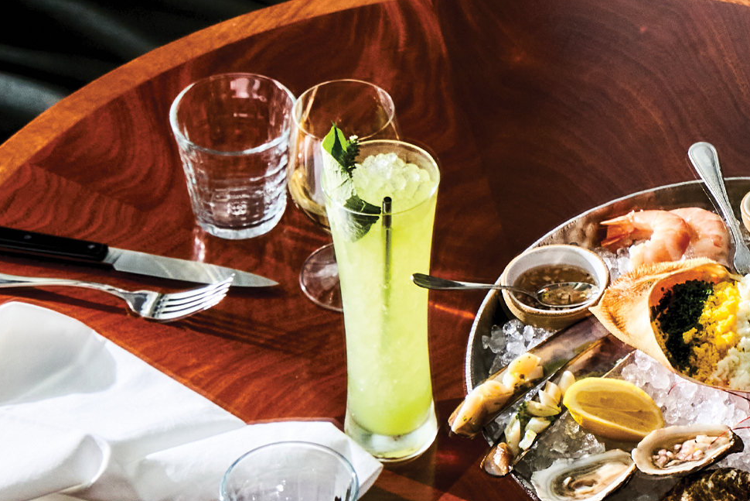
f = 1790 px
Before I pick it up, is the tall cocktail glass at x=384, y=293 wider than 10 cm?
[A] Yes [B] No
B

Compare the depth of the stuffed crab shell at x=740, y=324 and the steak knife with black handle at x=92, y=254; which is closer to the camera?
[A] the stuffed crab shell [B] the steak knife with black handle
A

